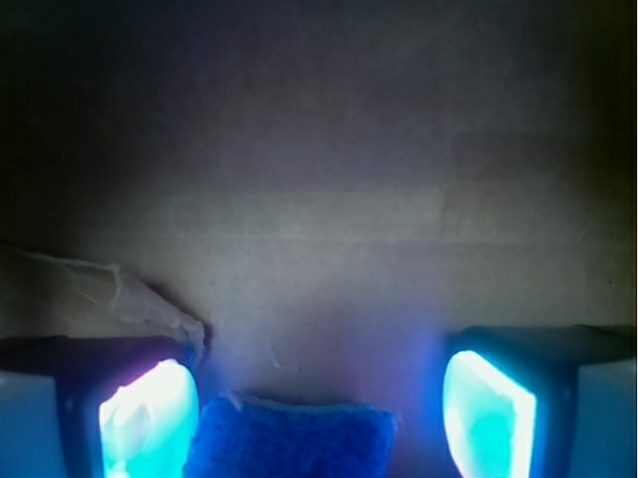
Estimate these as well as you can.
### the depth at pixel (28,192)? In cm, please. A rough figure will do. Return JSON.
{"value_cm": 7}

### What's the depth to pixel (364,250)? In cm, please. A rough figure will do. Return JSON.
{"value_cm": 6}

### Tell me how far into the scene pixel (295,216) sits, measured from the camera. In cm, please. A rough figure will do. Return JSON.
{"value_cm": 6}

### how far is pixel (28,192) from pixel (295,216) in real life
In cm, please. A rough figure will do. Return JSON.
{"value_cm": 6}

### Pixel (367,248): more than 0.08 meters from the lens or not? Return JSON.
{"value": false}

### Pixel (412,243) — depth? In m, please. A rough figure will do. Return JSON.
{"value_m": 0.06}

